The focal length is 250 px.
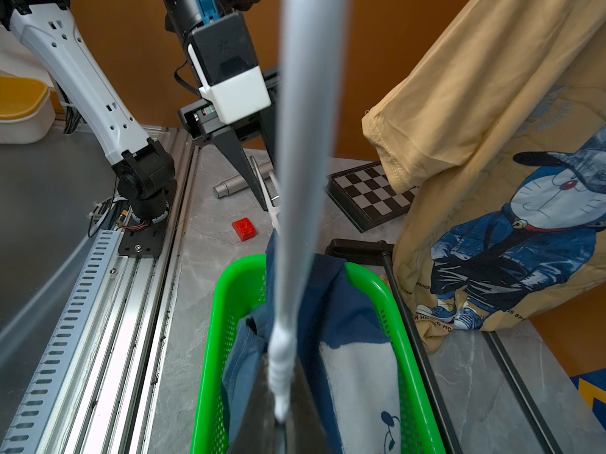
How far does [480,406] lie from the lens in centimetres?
43.6

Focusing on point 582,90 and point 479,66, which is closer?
point 479,66

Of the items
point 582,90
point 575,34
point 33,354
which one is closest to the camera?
point 575,34

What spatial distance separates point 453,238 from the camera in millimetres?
403

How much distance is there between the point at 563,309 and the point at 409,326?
32.5 cm

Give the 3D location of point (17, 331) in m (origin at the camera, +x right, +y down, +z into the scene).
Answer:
(-0.409, 0.140, 0.330)

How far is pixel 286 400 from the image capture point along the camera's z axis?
0.072m

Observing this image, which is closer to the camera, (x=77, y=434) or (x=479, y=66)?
(x=479, y=66)

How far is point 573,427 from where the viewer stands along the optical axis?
0.458 metres

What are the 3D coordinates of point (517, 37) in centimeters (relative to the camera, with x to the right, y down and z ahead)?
(16.3, -13.6, 20.8)

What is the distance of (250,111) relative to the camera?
199 mm

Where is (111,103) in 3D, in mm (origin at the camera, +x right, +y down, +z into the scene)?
(-290, -174, 353)

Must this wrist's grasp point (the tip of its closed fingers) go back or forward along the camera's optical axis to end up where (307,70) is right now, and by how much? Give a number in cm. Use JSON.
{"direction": "back", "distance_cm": 4.8}

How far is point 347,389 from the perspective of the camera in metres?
0.256

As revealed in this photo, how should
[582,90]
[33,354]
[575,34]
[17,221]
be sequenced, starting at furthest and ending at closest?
1. [17,221]
2. [33,354]
3. [582,90]
4. [575,34]

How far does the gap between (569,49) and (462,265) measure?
30.4 cm

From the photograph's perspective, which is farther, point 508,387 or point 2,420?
point 508,387

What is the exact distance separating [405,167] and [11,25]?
50.4cm

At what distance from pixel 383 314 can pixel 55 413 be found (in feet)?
1.469

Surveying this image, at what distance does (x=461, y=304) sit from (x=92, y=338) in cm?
61.2

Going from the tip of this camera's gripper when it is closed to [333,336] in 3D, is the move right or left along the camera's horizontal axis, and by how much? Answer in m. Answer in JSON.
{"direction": "right", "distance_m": 0.040}

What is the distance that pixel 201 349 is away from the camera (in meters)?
0.378

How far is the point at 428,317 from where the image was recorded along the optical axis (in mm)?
489

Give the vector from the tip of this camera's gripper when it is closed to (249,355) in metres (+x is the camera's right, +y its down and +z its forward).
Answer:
(-0.053, 0.085, 0.186)

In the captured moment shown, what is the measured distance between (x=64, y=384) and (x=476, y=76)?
22.03 inches

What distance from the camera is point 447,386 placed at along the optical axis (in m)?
0.442

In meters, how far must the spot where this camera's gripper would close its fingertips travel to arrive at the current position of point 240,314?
0.326
